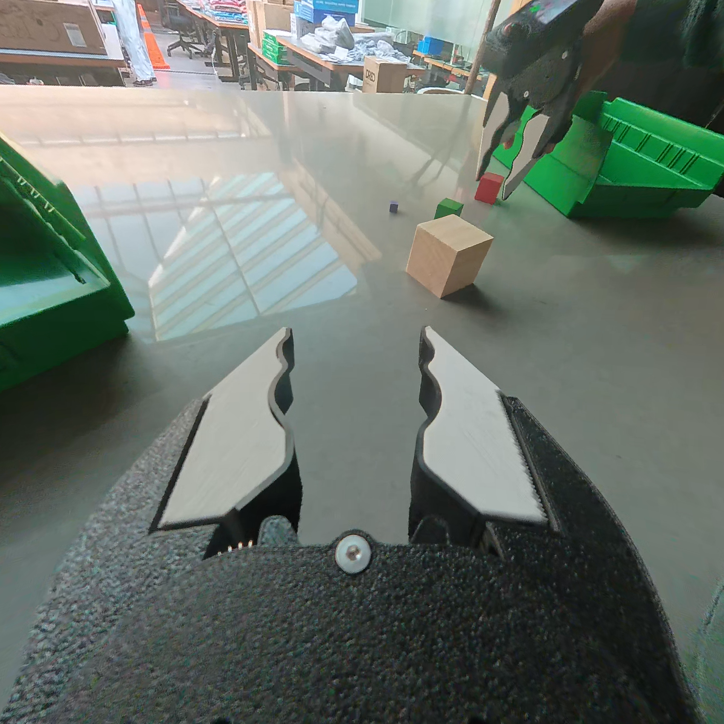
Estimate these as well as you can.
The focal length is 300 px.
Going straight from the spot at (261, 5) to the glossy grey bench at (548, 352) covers 4404 mm.
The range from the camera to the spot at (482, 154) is 417 mm.
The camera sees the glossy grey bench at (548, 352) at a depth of 262 mm.
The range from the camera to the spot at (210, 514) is 62 mm.
